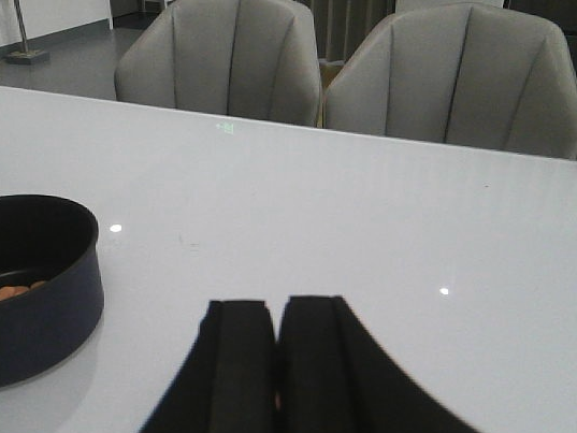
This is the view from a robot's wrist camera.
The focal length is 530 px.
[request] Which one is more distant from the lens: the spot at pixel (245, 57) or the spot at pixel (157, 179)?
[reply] The spot at pixel (245, 57)
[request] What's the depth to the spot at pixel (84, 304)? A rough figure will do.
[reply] 43 centimetres
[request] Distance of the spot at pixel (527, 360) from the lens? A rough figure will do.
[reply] 45 centimetres
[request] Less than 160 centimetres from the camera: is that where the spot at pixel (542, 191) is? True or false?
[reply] True
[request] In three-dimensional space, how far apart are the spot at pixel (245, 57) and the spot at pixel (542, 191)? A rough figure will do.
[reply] 71 centimetres
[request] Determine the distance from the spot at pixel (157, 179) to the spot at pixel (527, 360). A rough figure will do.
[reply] 49 centimetres
